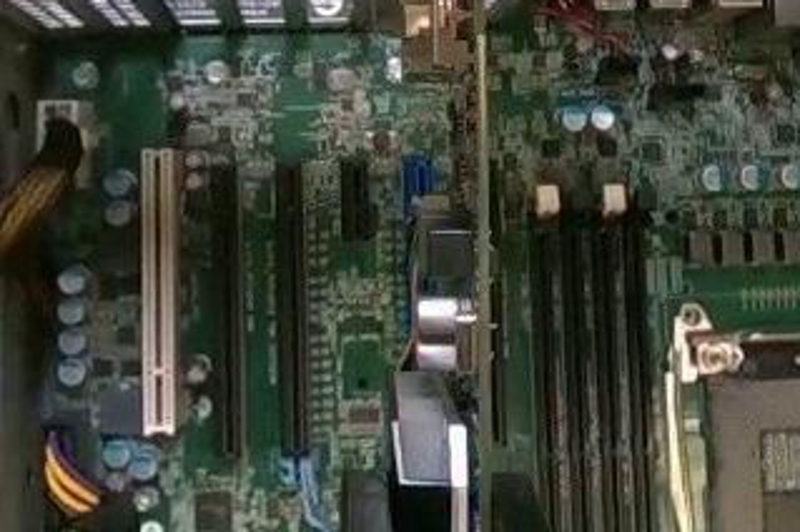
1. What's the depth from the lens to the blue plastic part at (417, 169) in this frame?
12.4 inches
